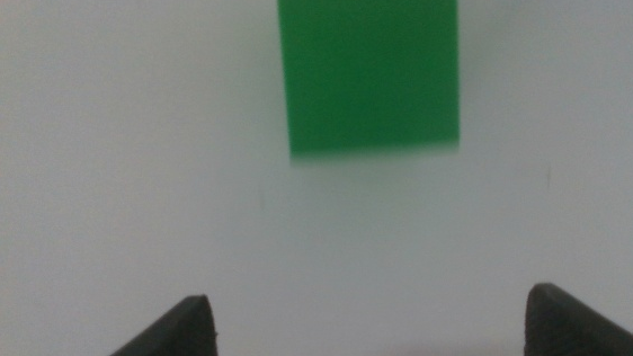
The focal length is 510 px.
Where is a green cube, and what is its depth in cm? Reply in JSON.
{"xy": [367, 45], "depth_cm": 15.3}
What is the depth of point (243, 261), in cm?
19.8
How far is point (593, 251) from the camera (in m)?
0.211
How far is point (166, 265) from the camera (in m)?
0.196
